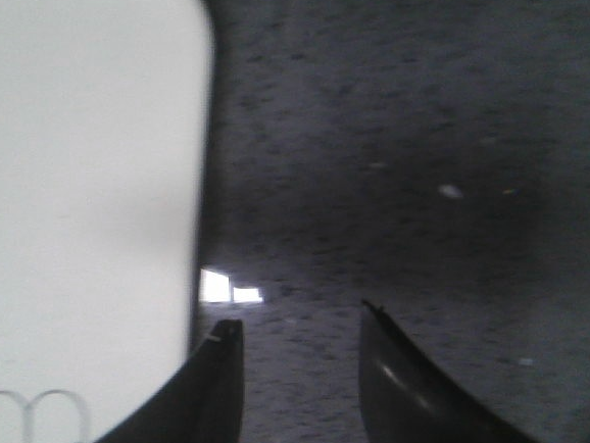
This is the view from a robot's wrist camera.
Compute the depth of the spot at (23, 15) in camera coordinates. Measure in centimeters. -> I'd estimate 17.7 cm.
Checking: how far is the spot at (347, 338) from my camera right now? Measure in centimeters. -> It's about 20.1 cm away.
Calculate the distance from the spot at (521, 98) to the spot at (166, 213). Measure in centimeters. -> It's about 14.0 cm.
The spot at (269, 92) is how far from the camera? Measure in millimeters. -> 186 mm.
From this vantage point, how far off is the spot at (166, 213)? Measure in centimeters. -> Its depth is about 18.9 cm.
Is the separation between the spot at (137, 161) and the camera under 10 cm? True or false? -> false
